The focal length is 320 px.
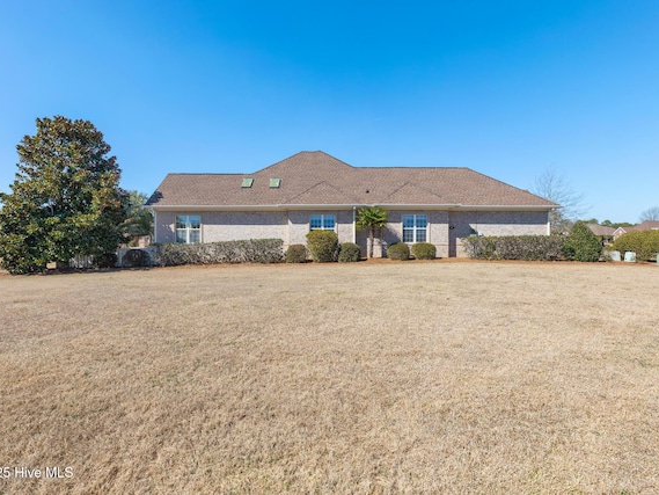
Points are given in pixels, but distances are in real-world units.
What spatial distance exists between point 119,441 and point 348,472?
6.04 ft

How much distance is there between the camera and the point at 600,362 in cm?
406

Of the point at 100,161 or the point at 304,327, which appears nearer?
the point at 304,327

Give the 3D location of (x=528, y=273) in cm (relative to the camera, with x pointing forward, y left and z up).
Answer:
(1254, -784, -100)

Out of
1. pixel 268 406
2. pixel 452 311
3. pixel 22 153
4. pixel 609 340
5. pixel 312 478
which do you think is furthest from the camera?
pixel 22 153

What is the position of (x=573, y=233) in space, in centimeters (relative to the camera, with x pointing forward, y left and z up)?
(1723, -1327, 75)

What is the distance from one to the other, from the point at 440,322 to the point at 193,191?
19054 mm

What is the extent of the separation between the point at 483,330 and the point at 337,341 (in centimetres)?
250

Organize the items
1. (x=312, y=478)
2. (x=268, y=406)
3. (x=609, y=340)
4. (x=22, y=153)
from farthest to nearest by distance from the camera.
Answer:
(x=22, y=153)
(x=609, y=340)
(x=268, y=406)
(x=312, y=478)

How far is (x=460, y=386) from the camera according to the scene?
3.46 metres

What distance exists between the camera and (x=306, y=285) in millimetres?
10094

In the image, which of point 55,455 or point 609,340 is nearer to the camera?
point 55,455

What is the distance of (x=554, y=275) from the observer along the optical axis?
467 inches

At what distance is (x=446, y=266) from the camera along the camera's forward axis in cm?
1487

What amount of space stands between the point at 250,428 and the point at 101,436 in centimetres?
120

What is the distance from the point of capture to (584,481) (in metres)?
2.15

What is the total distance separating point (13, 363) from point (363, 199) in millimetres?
16947

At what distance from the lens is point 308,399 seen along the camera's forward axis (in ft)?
10.6

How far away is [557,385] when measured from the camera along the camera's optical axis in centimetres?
346

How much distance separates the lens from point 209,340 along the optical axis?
198 inches

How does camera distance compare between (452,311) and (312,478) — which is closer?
(312,478)

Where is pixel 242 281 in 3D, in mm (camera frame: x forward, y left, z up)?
(11425, 3023, -1174)

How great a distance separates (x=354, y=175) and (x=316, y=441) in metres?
21.5
